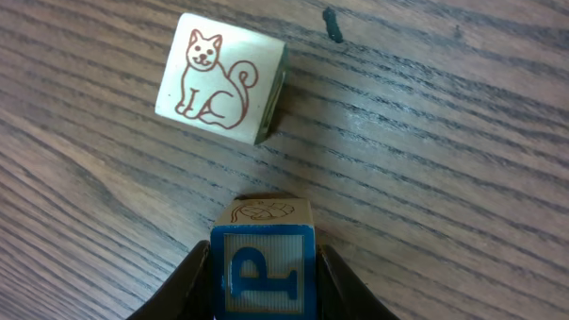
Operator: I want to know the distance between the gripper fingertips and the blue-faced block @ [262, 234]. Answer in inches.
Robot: 0.6 inches
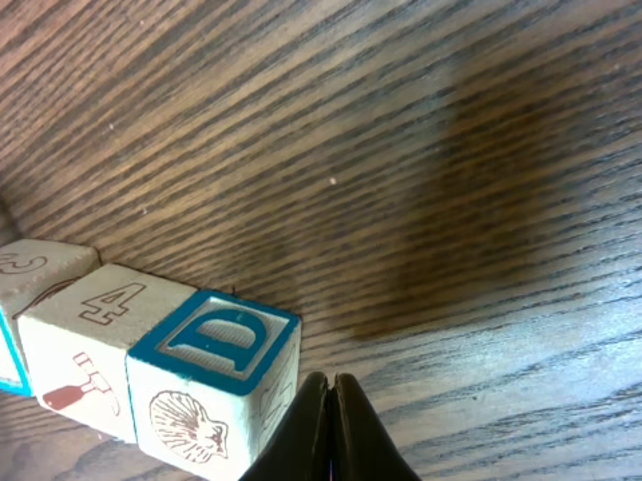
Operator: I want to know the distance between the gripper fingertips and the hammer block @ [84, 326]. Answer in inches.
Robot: 2.3 inches
